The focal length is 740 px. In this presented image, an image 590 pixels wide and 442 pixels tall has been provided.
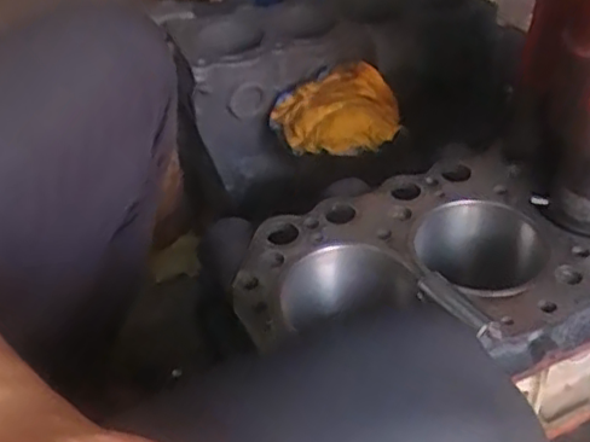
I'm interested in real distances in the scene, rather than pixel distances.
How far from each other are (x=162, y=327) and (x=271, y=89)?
314mm

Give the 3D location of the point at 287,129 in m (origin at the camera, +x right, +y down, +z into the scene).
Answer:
(-0.009, -0.107, 0.860)

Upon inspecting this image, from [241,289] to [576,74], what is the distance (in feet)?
0.865

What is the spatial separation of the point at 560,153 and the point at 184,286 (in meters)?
0.561

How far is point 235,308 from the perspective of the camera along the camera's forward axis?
49.1cm

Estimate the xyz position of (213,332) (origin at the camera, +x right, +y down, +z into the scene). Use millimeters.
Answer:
(-60, 82, 544)

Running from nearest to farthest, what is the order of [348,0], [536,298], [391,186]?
[536,298]
[391,186]
[348,0]

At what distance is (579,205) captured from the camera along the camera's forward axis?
0.534 metres

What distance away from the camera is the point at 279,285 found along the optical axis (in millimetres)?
517

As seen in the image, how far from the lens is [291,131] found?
0.857 meters

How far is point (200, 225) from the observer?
1.054m

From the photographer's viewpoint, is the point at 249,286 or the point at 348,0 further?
the point at 348,0

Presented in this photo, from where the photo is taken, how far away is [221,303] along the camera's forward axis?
1.707ft

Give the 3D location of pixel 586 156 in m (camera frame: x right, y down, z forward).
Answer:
(0.210, -0.047, 0.523)

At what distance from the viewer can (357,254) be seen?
0.525 metres

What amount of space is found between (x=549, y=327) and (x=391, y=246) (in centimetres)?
12.4

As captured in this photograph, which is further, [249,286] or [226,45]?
[226,45]

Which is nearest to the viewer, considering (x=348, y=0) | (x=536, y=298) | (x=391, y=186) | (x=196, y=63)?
(x=536, y=298)

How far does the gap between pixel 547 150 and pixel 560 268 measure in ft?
0.405

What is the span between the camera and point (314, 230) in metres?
0.549

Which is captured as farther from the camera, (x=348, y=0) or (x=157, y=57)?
(x=348, y=0)

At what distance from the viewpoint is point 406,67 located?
0.869 m

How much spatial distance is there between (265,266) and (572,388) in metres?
0.251
